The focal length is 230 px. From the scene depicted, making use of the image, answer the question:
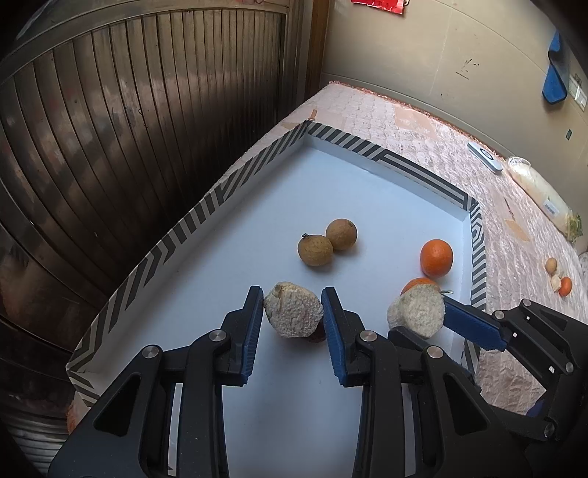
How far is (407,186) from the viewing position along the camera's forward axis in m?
0.23

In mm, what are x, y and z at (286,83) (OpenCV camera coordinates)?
(-14, -428, 513)

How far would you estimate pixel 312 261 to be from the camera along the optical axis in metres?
0.15

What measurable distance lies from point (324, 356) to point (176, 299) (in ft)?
0.35

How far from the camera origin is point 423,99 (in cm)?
54.7

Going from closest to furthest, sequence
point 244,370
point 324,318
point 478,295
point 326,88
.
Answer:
point 244,370 → point 324,318 → point 478,295 → point 326,88

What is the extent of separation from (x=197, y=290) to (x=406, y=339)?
0.14m

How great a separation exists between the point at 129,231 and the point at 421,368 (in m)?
0.31

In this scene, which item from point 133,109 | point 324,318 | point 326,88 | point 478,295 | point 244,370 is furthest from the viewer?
point 326,88

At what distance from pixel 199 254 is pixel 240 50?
376 mm

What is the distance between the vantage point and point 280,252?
0.17 meters

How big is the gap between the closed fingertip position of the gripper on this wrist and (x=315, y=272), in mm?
40

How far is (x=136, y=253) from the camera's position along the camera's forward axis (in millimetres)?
259

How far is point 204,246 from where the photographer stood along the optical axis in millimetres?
168

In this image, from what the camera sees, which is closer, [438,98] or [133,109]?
[133,109]

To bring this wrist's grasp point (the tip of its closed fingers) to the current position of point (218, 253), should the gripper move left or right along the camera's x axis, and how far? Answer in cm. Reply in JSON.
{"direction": "left", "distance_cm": 5.5}

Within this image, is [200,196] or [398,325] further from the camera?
[200,196]

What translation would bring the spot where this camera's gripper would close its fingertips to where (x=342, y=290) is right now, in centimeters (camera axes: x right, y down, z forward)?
(3.7, 0.1, 2.6)

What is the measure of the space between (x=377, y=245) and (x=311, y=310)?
0.329 feet

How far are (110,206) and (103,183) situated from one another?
31mm

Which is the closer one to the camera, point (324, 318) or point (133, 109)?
point (324, 318)

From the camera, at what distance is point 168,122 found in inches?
9.35

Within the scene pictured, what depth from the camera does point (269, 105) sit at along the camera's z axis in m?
0.50

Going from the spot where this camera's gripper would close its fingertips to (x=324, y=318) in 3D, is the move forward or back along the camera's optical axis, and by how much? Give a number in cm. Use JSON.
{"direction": "back", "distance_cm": 2.6}

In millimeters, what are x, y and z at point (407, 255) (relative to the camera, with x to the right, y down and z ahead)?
(102, 13, 179)

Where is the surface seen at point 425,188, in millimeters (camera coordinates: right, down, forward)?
(149, -58, 216)

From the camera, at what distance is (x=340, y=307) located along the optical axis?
98 mm
